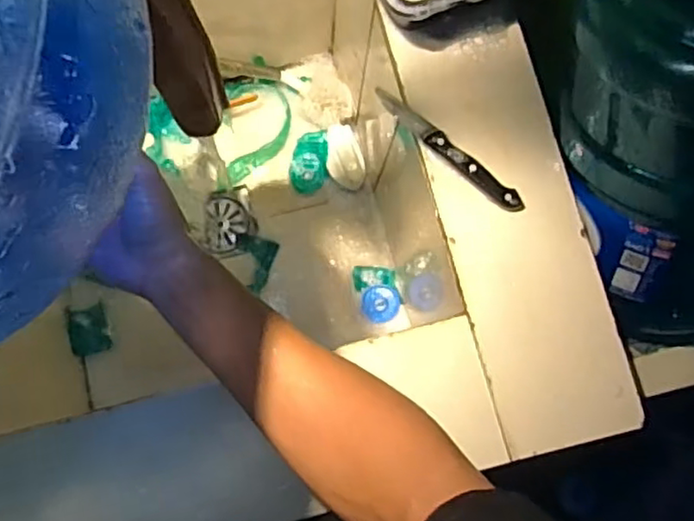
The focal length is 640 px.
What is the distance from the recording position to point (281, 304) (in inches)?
39.10

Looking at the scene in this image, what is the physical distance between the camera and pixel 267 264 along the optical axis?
99.6 centimetres

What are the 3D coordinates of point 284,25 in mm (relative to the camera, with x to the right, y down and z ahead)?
(-99, -369, 1007)

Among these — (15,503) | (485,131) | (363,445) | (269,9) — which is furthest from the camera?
(269,9)

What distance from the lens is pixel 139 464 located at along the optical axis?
23.24 inches

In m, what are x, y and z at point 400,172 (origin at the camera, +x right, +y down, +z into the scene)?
(0.080, -0.134, 0.977)

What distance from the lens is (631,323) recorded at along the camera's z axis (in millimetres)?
777

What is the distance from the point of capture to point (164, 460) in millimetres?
592

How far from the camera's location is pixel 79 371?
92.2cm

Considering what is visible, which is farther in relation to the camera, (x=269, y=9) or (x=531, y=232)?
(x=269, y=9)

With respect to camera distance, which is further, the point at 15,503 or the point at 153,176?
the point at 15,503

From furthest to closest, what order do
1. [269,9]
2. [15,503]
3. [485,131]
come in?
1. [269,9]
2. [485,131]
3. [15,503]

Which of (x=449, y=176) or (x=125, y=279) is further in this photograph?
(x=449, y=176)

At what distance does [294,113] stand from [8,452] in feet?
2.10

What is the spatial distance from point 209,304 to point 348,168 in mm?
589

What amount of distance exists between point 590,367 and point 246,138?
64.0cm

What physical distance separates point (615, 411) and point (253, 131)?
672 millimetres

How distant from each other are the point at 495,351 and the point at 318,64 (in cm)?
60.2

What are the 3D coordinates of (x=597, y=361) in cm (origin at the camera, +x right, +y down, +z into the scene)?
(23.7, 9.6, 62.4)

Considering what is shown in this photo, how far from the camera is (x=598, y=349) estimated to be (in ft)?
2.05

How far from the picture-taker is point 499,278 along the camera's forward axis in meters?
0.64

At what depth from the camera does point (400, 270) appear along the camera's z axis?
0.99 m

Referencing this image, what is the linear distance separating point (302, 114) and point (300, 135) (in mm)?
34
